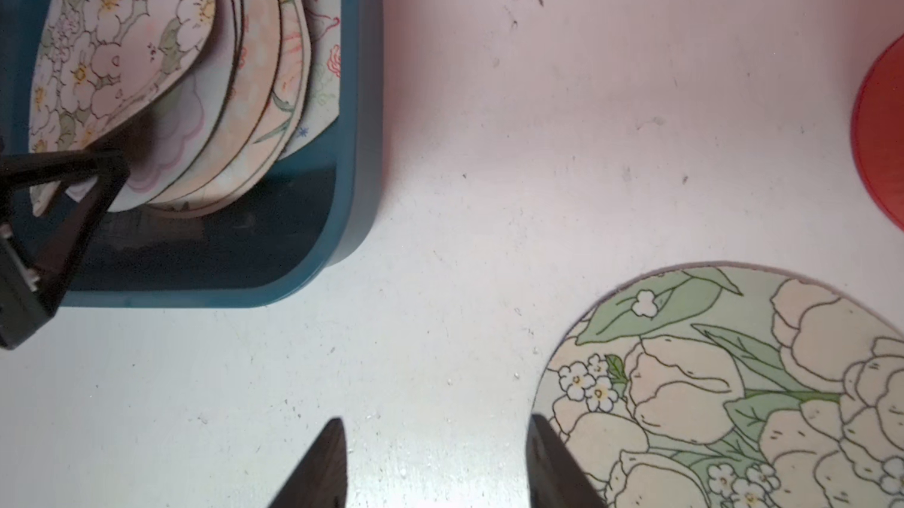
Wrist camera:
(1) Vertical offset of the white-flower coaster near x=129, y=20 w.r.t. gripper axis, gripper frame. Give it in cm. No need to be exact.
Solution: up: 8 centimetres
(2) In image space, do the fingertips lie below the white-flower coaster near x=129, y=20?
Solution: yes
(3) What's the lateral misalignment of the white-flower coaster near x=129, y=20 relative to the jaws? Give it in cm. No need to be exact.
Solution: left: 19 centimetres
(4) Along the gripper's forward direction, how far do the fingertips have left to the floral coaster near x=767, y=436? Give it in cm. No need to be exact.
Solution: 6 centimetres
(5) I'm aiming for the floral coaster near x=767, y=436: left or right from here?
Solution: right
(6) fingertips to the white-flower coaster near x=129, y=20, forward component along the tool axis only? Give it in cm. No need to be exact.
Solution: 20 centimetres
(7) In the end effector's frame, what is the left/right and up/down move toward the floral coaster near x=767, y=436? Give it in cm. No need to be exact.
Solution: right: 15 centimetres, then down: 8 centimetres
